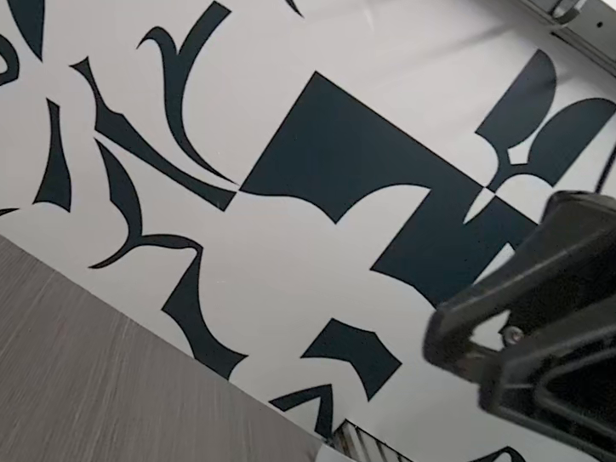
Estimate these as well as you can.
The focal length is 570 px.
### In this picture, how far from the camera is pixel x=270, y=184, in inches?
24.6in

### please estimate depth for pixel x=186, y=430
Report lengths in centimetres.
47.6cm

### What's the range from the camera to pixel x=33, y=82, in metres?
0.555m

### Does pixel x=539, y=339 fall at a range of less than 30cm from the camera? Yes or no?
yes

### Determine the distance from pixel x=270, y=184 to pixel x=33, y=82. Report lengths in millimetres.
272mm

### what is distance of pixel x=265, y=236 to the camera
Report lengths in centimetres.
64.1cm

